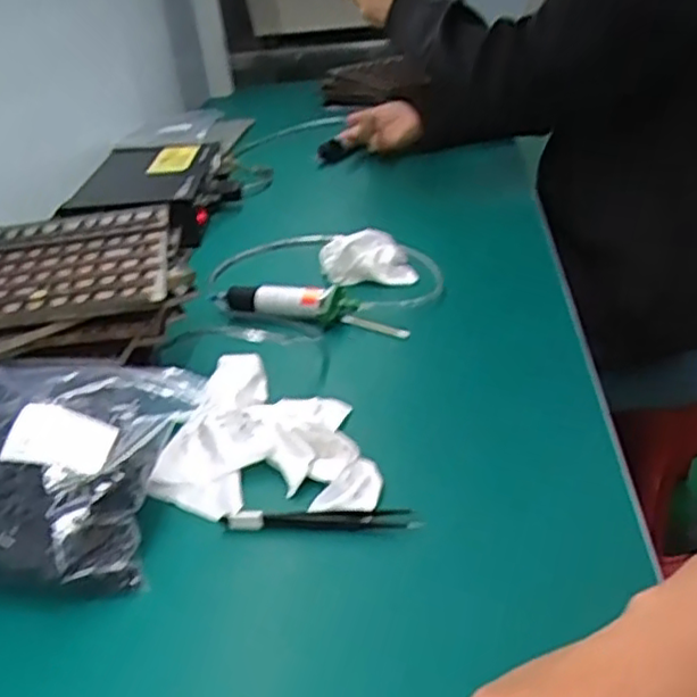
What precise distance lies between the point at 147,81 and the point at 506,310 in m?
1.19

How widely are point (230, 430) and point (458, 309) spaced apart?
10.47 inches

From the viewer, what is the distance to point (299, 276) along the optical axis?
83.7cm

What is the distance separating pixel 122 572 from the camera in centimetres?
42.3

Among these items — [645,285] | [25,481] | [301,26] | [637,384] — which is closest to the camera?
[25,481]

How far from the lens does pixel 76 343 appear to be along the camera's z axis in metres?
0.51

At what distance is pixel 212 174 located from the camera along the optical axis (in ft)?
3.16

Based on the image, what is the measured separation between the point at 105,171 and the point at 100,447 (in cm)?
67.3

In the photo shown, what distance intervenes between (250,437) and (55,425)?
0.13 meters

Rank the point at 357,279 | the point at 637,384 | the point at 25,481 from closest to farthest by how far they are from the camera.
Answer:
the point at 25,481
the point at 357,279
the point at 637,384

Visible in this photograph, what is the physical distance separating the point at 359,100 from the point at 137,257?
776 millimetres

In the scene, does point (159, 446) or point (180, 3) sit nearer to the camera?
point (159, 446)

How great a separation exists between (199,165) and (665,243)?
0.83 m

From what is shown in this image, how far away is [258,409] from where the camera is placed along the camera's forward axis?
1.749 ft

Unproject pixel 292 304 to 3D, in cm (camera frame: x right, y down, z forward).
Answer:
(-5.1, -4.1, 67.8)

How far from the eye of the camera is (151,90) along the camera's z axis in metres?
1.60

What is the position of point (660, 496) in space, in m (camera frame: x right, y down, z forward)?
(0.447, 0.212, 1.041)

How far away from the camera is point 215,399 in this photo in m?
0.56

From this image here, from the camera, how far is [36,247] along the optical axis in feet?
2.00

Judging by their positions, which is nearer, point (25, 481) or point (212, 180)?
point (25, 481)

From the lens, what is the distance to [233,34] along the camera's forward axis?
1.89 metres

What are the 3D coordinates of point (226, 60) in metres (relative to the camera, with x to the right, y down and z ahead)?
(-0.245, -0.579, 1.494)

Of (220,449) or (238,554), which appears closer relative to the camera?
(238,554)
